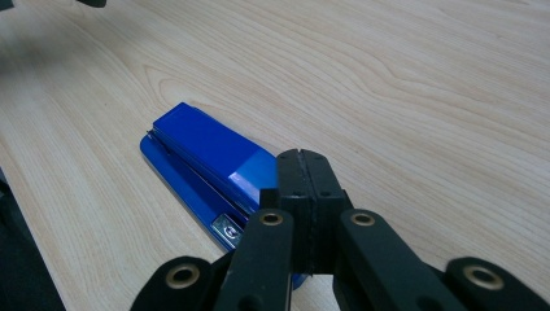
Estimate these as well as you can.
[INFO] the blue metal stapler located at (200, 149) distance from lens: 15.5 centimeters.
[INFO] the spot at (118, 30) distance to camera: 29.1 centimeters.
[INFO] closer to viewer the spot at (536, 99) vs the spot at (402, 55): The spot at (536, 99).
[INFO] the spot at (359, 123) camera distance: 19.1 centimeters.
[INFO] the spot at (36, 158) camera depth: 20.0 centimeters.
[INFO] the spot at (70, 224) distance from lens: 16.7 centimeters.
